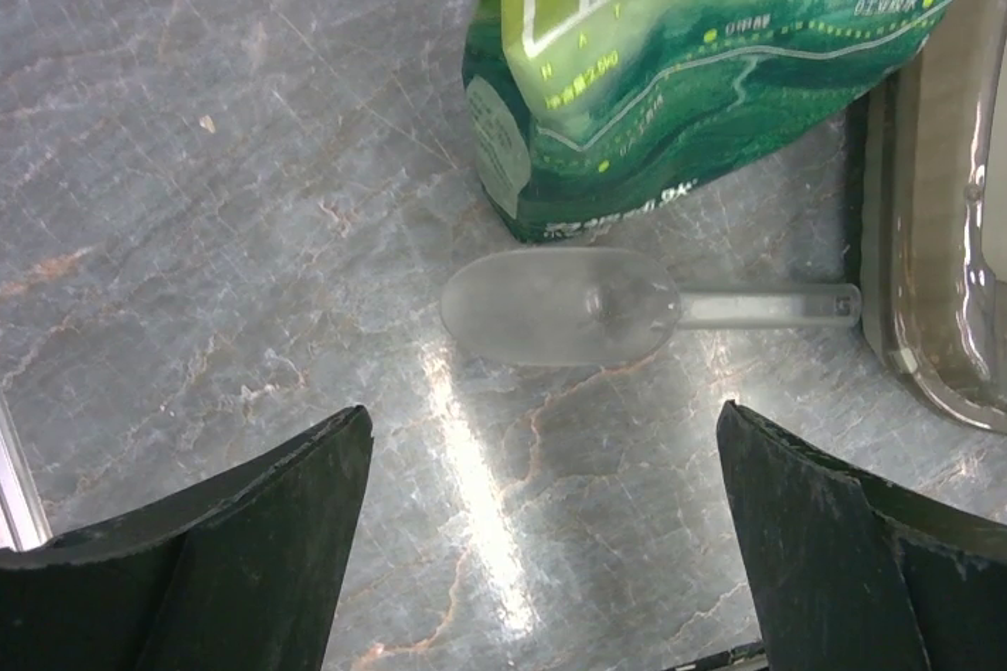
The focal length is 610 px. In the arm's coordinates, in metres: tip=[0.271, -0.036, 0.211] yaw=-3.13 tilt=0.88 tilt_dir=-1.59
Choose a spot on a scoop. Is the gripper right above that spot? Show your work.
Scoop: pixel (544, 305)
Where the gripper would land: (534, 372)
Offset right in the image ≈ 0.005 m
Offset up in the image ≈ 0.038 m
Image right, in the arm's axes = (cos(yaw), sin(yaw)) = (cos(-3.13), sin(-3.13)) = (-1.000, -0.012)
Image up, in the arm's axes = (-sin(yaw), cos(yaw)) = (0.012, -1.000)
Move = offset right × image right + offset up × image up = 0.005 × (-1.000, -0.012) + 0.038 × (0.012, -1.000) = (-0.005, -0.038) m
Goal = tip + move = (0.271, -0.036) + (-0.005, -0.038) = (0.266, -0.074) m
Length of the move = √((-0.005)² + (-0.038)²) = 0.038 m
Lined up (within 0.02 m)? 0.038 ≥ 0.02, so no
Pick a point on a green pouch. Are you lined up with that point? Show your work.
Green pouch: pixel (636, 95)
Where the gripper would land: (534, 372)
Offset right in the image ≈ 0.033 m
Offset up in the image ≈ 0.102 m
Image right, in the arm's axes = (cos(yaw), sin(yaw)) = (cos(-3.13), sin(-3.13)) = (-1.000, -0.012)
Image up, in the arm's axes = (-sin(yaw), cos(yaw)) = (0.012, -1.000)
Move = offset right × image right + offset up × image up = 0.033 × (-1.000, -0.012) + 0.102 × (0.012, -1.000) = (-0.032, -0.102) m
Goal = tip + move = (0.271, -0.036) + (-0.032, -0.102) = (0.239, -0.138) m
Length of the move = √((-0.032)² + (-0.102)²) = 0.107 m
Lined up (within 0.02 m)? 0.107 ≥ 0.02, so no
